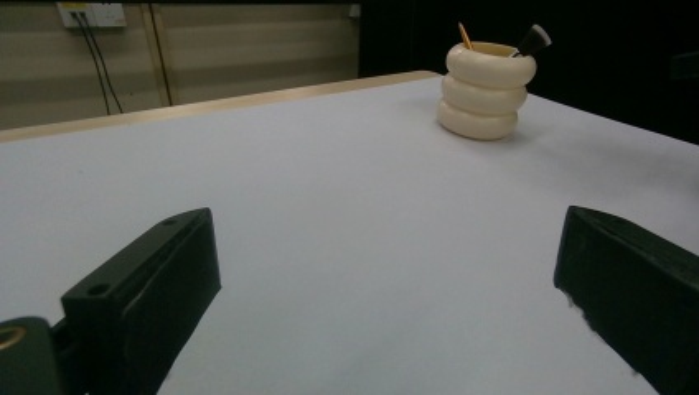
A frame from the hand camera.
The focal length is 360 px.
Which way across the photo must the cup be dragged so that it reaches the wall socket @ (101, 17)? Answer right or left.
left
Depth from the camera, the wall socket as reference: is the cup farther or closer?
closer
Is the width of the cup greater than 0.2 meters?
no
